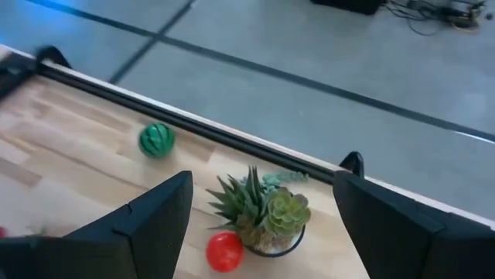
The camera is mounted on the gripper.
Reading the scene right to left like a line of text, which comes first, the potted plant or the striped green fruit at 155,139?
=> The potted plant.
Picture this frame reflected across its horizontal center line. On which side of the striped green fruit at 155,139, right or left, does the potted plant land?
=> Right.
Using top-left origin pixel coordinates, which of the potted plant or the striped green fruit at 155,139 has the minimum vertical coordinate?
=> The striped green fruit.
